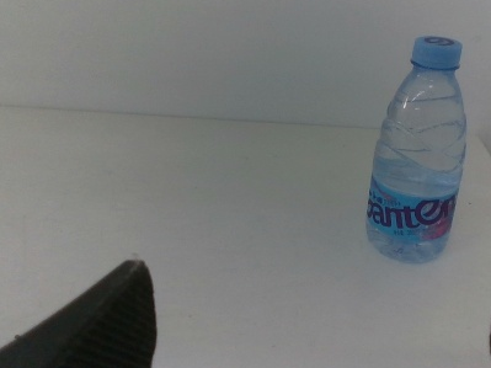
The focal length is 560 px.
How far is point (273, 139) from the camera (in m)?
0.59
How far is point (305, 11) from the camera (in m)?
0.58
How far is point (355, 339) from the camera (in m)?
0.35
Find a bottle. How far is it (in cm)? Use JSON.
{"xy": [420, 149], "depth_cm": 37.0}
